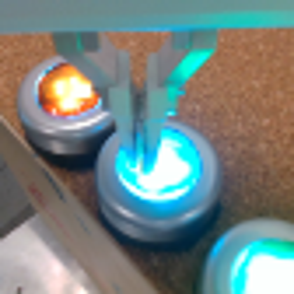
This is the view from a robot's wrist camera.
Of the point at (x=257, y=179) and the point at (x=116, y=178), the point at (x=257, y=179) is lower.
